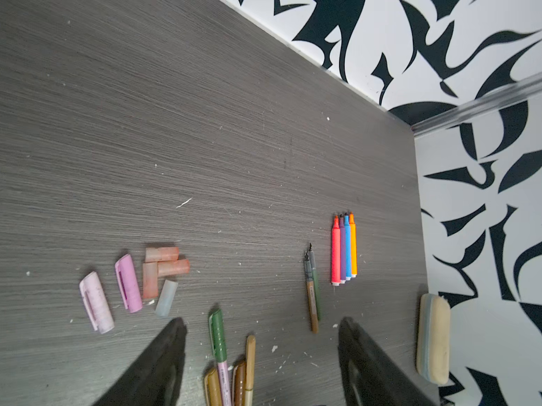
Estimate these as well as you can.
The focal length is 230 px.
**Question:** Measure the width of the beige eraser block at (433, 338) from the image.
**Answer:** 2.8 in

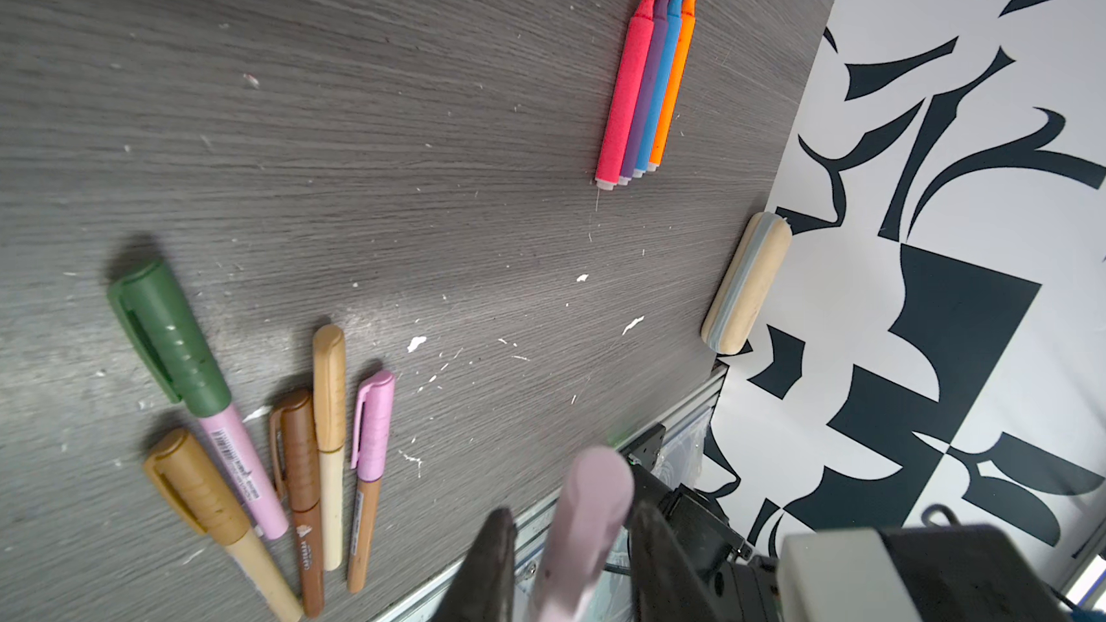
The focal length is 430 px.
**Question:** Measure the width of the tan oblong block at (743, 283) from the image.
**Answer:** 2.3 in

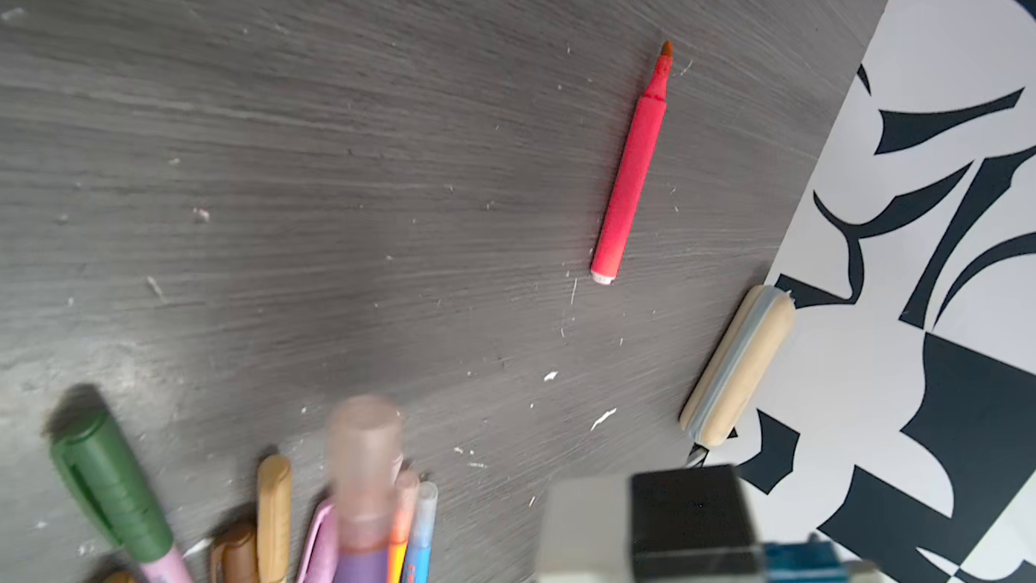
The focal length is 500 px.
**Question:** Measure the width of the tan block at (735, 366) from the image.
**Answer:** 2.2 in

